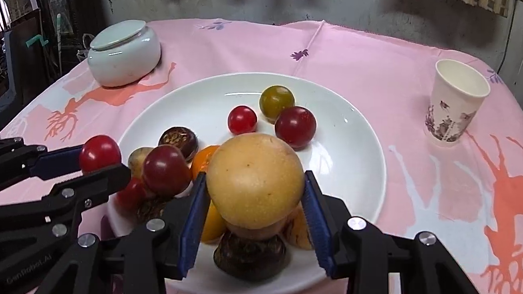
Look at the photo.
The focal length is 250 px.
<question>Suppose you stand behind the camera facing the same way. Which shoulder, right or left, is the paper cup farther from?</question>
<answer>left</answer>
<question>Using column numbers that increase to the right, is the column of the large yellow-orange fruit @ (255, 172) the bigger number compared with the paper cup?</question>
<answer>no</answer>
